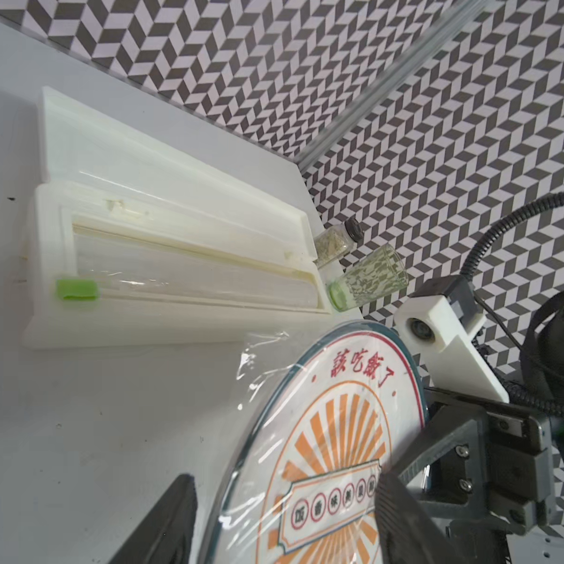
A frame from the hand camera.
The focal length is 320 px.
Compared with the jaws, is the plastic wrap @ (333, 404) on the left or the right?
right
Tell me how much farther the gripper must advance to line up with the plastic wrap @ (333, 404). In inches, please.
1.9
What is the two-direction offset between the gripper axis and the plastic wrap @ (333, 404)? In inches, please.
right by 1.4 and down by 1.0
